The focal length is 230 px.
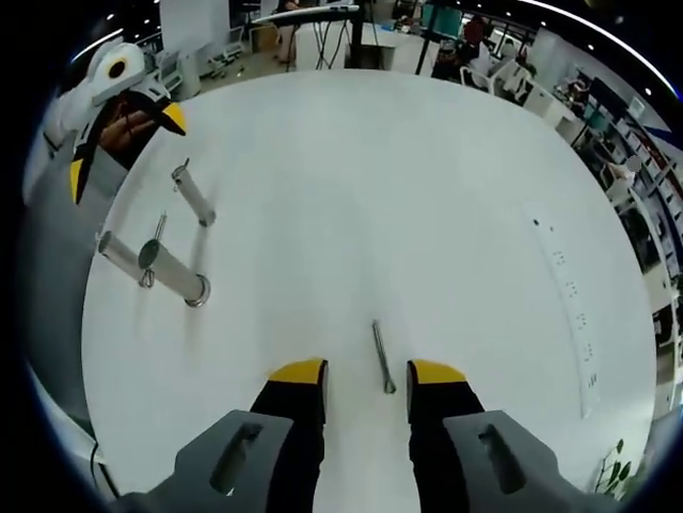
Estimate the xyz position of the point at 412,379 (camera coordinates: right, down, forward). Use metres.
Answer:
(0.024, 0.051, 0.086)

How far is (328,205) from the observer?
0.191m

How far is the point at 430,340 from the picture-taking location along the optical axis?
14.6cm

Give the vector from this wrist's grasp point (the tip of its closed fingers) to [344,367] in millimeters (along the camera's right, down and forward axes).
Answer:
(-11, 6, 9)

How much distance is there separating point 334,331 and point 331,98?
34.4 cm

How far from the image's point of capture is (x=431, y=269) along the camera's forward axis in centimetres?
17.1

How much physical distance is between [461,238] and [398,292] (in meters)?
0.082

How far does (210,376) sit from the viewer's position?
119 mm

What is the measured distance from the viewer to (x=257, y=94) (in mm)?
306

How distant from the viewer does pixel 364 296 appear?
157 millimetres

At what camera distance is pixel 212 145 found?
22.8 cm

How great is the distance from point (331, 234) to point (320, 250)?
17 millimetres

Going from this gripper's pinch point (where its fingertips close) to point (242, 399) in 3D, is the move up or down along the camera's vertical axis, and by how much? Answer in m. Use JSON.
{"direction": "down", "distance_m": 0.030}

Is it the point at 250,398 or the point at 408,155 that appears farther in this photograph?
the point at 408,155

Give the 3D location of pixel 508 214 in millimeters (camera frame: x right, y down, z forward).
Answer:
(174, -53, 212)

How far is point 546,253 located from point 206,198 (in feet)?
1.241

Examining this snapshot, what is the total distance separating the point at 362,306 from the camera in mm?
154

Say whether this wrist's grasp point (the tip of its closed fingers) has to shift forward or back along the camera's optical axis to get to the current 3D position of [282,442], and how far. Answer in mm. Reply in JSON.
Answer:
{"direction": "back", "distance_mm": 77}

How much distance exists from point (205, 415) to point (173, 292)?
0.102 m

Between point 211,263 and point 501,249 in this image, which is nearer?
point 211,263

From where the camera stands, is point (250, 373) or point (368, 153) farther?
point (368, 153)

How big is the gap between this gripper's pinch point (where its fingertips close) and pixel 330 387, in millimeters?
27

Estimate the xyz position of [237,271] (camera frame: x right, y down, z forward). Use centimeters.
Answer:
(-9.1, 0.8, 15.6)

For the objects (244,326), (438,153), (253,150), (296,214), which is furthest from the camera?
(438,153)

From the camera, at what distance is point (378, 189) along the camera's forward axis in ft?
0.670

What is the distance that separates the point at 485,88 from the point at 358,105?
2.037 meters

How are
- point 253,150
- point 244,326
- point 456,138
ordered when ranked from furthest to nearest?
1. point 456,138
2. point 253,150
3. point 244,326
